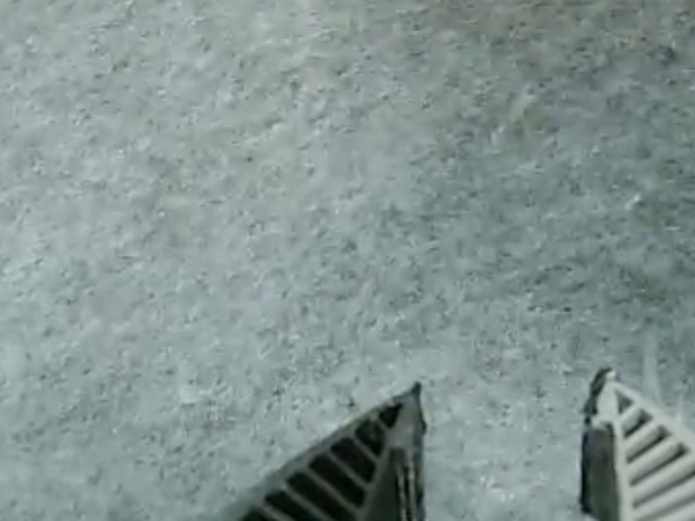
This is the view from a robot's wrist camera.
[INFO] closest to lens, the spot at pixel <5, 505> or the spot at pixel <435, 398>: The spot at pixel <435, 398>
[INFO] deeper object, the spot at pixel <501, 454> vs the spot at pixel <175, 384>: The spot at pixel <175, 384>
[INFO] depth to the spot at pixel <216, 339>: 243 millimetres
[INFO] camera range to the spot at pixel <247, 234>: 260 millimetres
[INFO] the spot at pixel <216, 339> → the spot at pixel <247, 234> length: 32 millimetres
